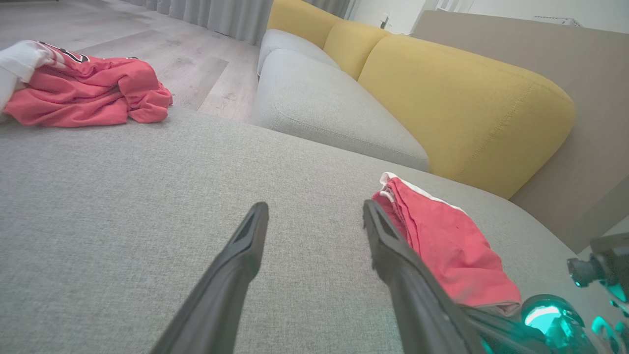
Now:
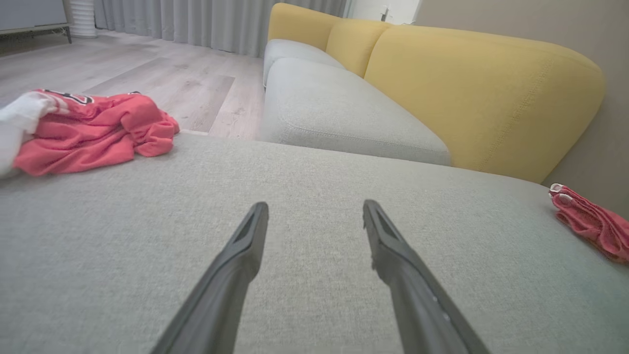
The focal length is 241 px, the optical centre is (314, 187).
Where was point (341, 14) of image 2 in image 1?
[342, 15]
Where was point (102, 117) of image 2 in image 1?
[99, 77]
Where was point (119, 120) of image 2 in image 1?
[116, 82]
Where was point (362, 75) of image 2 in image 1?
[356, 78]
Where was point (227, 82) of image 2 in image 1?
[220, 65]
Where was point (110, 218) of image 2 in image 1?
[101, 174]
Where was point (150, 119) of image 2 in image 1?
[147, 86]
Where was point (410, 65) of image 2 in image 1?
[403, 74]
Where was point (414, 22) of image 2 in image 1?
[411, 34]
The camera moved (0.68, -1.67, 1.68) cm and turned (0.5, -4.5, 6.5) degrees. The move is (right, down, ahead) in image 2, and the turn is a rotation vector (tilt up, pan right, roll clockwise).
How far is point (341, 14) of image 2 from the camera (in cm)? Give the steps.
In image 1: (342, 15)
Lens distortion: small
Without the rotation = (342, 15) rotated by (-0.5, 4.5, -6.5) degrees = (341, 13)
Disparity in y = 13 - 14 = -1 px, too small to triangulate
Estimated depth ~ 320.6 cm
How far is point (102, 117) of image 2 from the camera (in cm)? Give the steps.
In image 1: (99, 77)
Lens distortion: too large to triangulate
Estimated depth ~ 29.2 cm
